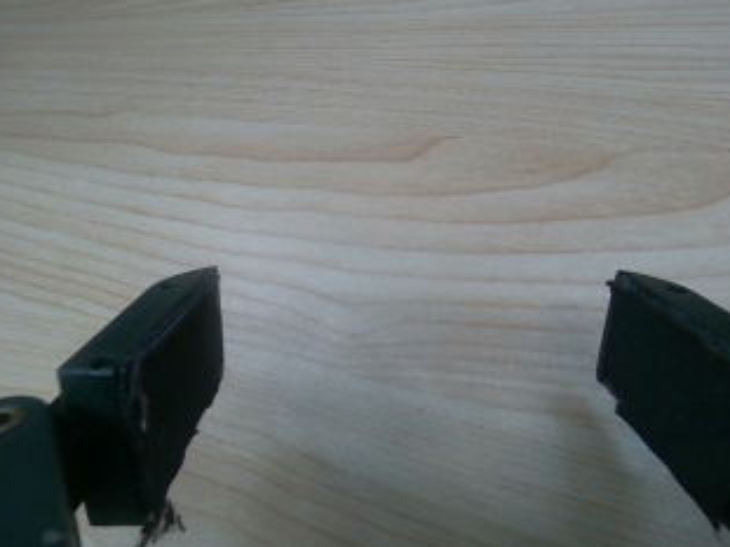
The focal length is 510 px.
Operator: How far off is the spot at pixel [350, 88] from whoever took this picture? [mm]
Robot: 189
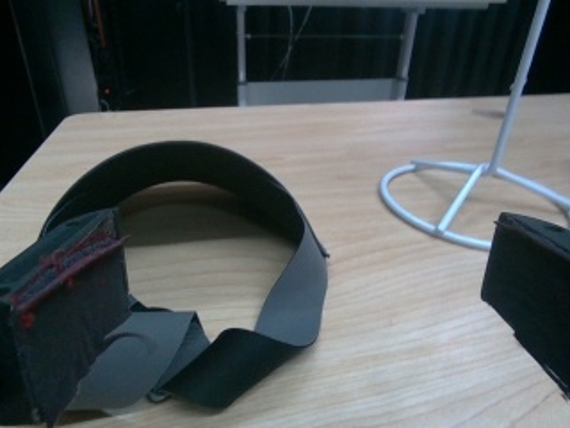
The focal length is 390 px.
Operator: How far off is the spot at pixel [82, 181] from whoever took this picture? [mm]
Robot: 181
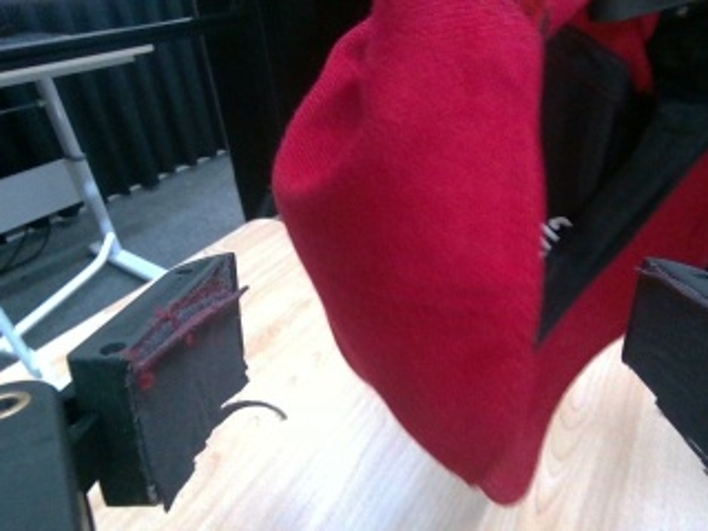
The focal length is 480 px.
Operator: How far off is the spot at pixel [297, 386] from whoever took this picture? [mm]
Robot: 423
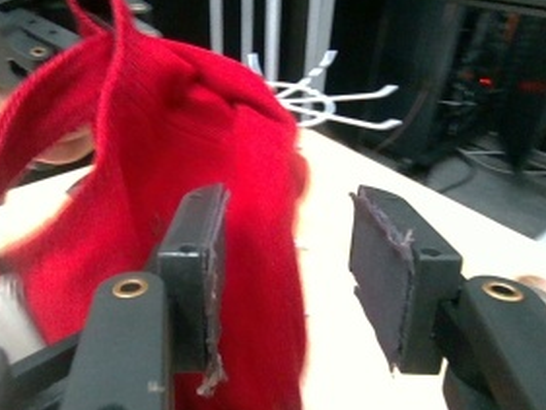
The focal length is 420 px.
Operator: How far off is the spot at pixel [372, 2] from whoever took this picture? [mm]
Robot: 1475
